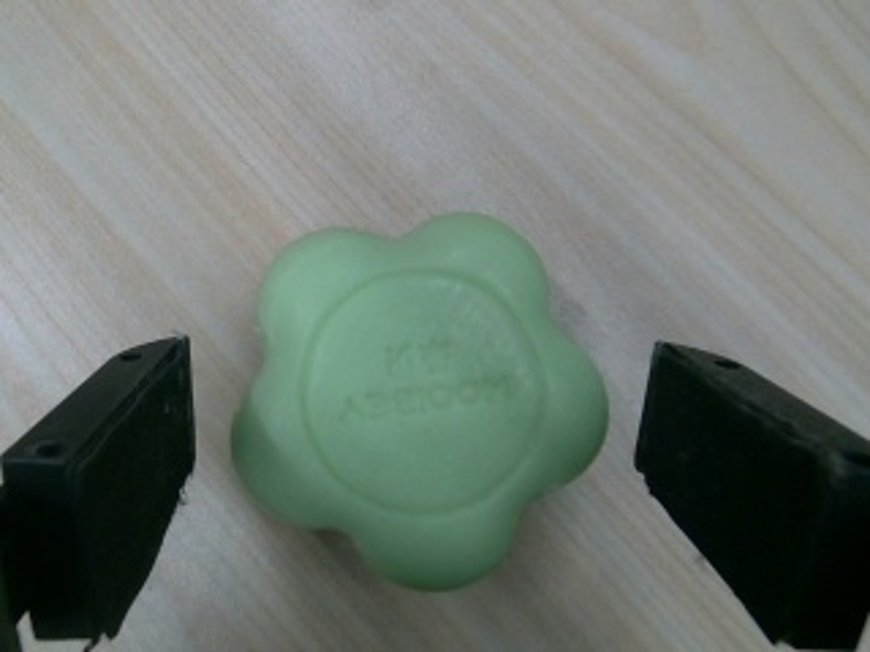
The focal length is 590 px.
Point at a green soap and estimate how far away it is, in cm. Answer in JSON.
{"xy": [420, 414], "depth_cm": 9.5}
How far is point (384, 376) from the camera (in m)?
0.096
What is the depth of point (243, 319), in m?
0.132
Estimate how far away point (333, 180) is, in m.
0.136
